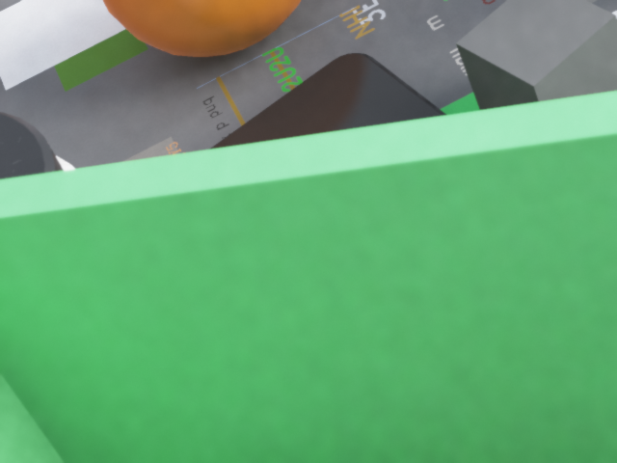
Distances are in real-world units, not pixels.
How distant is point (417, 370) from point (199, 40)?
10.18 inches

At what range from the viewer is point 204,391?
0.412 metres

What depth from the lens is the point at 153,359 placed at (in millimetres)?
405

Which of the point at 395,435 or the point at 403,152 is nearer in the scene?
the point at 403,152

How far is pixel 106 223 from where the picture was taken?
0.373m

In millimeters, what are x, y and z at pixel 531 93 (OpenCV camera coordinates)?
(66, -41, 555)

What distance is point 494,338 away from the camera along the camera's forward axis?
38.5 cm

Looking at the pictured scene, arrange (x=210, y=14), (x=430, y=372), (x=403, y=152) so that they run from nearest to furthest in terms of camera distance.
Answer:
1. (x=403, y=152)
2. (x=430, y=372)
3. (x=210, y=14)

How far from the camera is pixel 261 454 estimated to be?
42.8 cm

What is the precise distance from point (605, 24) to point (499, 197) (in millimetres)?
219

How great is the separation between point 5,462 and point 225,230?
8.4 centimetres

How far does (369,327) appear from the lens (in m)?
0.388

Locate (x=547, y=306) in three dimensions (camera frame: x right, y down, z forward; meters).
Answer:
(0.048, 0.015, 0.376)

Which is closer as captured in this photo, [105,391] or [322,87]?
[105,391]

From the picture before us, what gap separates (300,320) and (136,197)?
4.6 cm

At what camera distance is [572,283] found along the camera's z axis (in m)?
0.369

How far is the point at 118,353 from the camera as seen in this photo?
0.405 m

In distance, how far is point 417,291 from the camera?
1.237 ft

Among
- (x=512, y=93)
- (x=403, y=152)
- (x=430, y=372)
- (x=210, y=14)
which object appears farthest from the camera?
(x=210, y=14)

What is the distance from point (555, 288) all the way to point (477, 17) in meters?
0.274

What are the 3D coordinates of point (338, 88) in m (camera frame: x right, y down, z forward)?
(0.010, -0.047, 0.618)

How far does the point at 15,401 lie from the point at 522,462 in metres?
0.114
